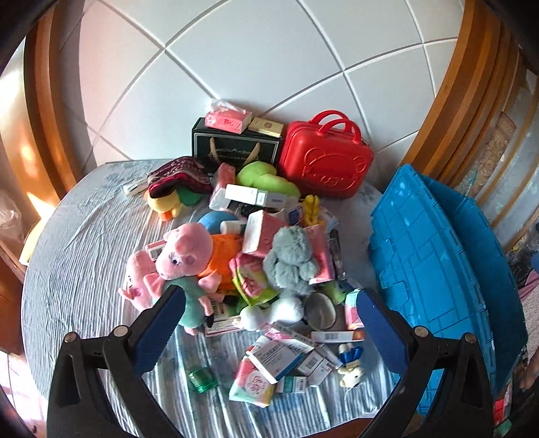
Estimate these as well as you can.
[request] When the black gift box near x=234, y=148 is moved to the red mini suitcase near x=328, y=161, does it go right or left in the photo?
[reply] Right
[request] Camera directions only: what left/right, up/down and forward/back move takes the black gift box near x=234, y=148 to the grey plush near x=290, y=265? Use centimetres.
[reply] Right 14.5cm / down 31.2cm / back 21.9cm
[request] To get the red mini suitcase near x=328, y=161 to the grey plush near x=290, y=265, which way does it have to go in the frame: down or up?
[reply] Down
